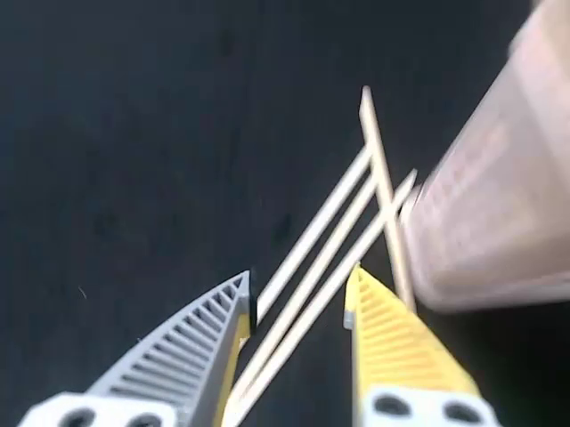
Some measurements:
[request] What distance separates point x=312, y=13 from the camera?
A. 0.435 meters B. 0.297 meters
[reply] B
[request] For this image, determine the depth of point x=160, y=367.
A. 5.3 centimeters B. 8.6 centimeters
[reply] B
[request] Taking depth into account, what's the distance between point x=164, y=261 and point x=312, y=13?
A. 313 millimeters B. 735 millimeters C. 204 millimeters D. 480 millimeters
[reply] C
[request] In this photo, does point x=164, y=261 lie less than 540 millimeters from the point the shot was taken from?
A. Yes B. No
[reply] A
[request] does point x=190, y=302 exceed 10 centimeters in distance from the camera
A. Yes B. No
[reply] A
